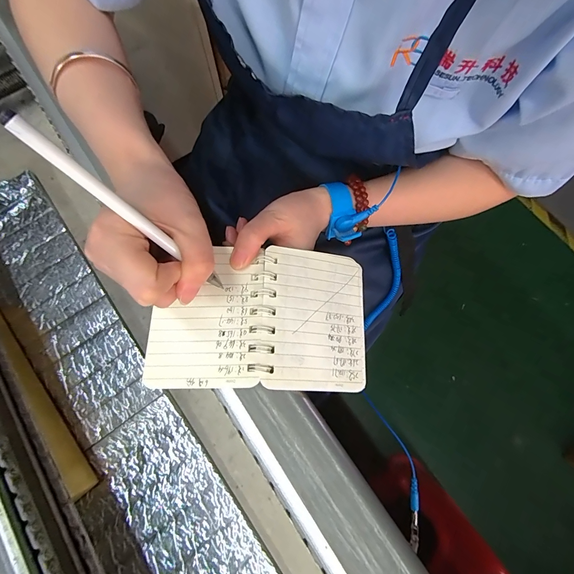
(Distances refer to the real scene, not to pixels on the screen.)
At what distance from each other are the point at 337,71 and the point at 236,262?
14.8 centimetres

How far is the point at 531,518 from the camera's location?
0.734 meters

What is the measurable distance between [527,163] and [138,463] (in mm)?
426

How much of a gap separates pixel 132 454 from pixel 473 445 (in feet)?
3.113

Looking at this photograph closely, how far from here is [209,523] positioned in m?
0.275

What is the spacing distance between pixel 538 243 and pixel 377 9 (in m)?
1.172

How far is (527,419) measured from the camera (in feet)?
2.780

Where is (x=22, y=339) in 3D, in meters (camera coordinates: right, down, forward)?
(-0.277, 0.055, 0.321)

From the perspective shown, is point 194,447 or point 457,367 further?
point 457,367

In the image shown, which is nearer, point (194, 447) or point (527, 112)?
point (527, 112)

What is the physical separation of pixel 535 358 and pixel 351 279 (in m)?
0.989

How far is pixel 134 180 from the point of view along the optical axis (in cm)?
18.9

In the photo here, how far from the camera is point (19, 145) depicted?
1.312ft

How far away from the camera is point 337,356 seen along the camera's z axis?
218 millimetres

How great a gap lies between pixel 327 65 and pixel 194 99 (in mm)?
847

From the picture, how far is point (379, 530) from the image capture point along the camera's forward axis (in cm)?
18.1

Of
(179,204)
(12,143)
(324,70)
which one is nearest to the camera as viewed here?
(179,204)

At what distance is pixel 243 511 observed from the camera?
0.281 m

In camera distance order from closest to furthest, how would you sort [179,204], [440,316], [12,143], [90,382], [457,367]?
1. [179,204]
2. [90,382]
3. [12,143]
4. [457,367]
5. [440,316]

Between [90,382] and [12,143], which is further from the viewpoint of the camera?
[12,143]

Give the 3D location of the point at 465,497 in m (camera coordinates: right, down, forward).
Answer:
(0.468, 0.554, 0.804)

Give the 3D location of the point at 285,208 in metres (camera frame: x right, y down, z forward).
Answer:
(-0.001, -0.061, 0.239)

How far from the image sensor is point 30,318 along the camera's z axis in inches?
12.96
